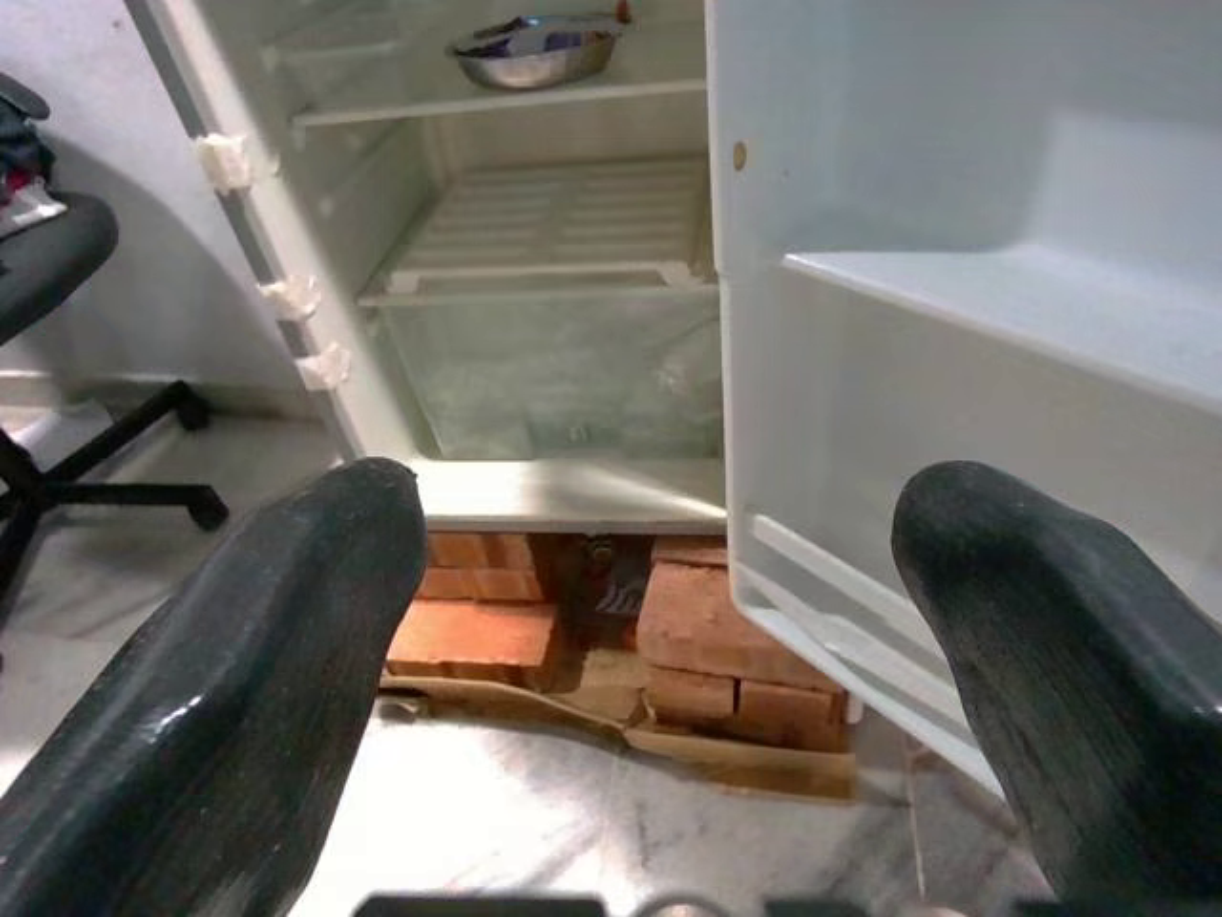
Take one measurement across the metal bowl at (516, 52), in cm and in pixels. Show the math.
Physical size ≈ 13.7 cm
Edge pixels: (447, 52), (611, 52)
Size in the image = 611 - 447 = 164 px
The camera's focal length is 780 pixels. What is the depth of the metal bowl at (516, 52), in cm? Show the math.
Depth = focal length * physical size / size in the image = 780 * 13.7 / 164 = 65.2 cm
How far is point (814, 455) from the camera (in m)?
0.524
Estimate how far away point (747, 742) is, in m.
0.843
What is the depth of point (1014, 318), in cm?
36.9
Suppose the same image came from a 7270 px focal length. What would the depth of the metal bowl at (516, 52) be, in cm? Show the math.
Depth = focal length * physical size / size in the image = 7270 * 13.7 / 164 = 607.3 cm
